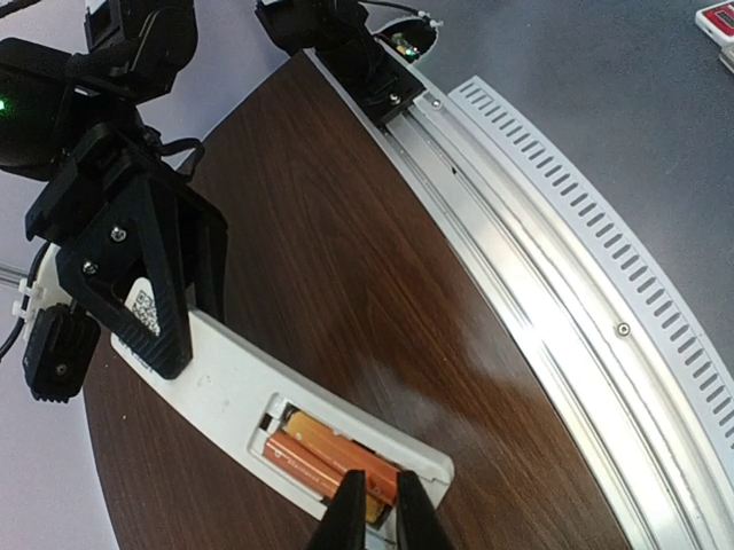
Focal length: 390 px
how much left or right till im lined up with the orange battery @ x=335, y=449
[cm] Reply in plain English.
1.4 cm to the left, roughly.
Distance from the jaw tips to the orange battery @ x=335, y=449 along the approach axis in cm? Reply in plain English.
Roughly 1.5 cm.
